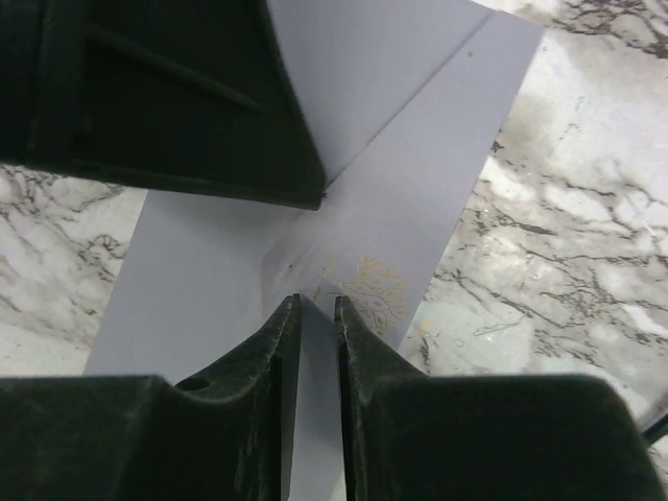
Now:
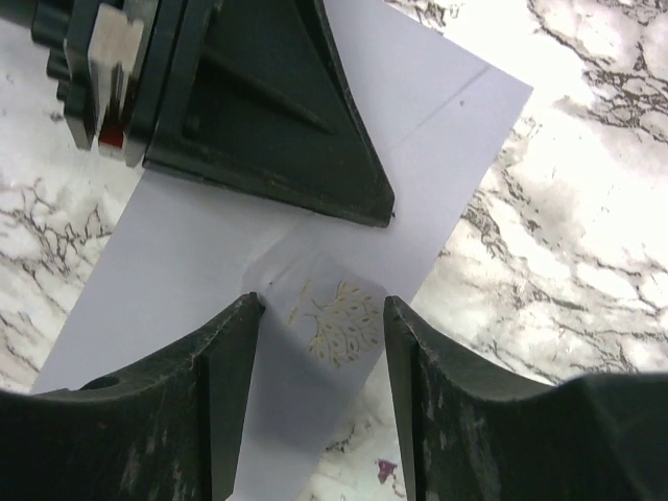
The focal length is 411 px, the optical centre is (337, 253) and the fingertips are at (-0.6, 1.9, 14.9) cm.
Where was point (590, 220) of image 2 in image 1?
[557, 138]
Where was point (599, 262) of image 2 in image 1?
[568, 183]
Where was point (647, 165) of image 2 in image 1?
[620, 75]
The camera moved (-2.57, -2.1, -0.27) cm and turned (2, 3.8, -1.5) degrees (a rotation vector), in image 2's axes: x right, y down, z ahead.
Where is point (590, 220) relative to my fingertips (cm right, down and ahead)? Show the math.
In image 1: (557, 138)
Lens distortion: small
Without the rotation = (557, 138) rotated by (-2, -3.8, 1.5) degrees = (524, 162)
Disparity in x = 524 - 590 = -66 px
Pixels from centre = 524 - 337 = 187 px
Depth = (focal length × move right - pixels from centre × move ahead) / disparity = (411 × (-2.57) - 187 × (-0.27)) / (-66) = (-1056.27 - (-50.49)) / (-66) = -1005.78 / (-66) = 15.2 cm
Right of the camera ≈ 9.5 cm
Down from the camera ≈ -1.2 cm
From the fingertips = (right, down, depth) - fingertips = (9.5, -1.2, 15.2) - (-0.6, 1.9, 14.9) = (10.1, -3.1, 0.3) cm
Is that point where the fingertips would close? no
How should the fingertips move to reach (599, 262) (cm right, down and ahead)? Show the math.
In image 1: (568, 183)
Lens distortion: small
Without the rotation = (568, 183) rotated by (-2, -3.8, 1.5) degrees = (534, 205)
Disparity in x = 534 - 599 = -65 px
Pixels from centre = 534 - 337 = 197 px
Depth = (focal length × move right - pixels from centre × move ahead) / disparity = (411 × (-2.57) - 197 × (-0.27)) / (-65) = (-1056.27 - (-53.19)) / (-65) = -1003.08 / (-65) = 15.4 cm
Right of the camera = (x - centre x) × depth / focal length = (599 - 337) × 15.4 / 411 = 9.8 cm
Down from the camera = (y - centre y) × depth / focal length = (262 - 253) × 15.4 / 411 = 0.3 cm
From the fingertips = (right, down, depth) - fingertips = (9.8, 0.3, 15.4) - (-0.6, 1.9, 14.9) = (10.4, -1.6, 0.5) cm
Is that point where the fingertips would close? no
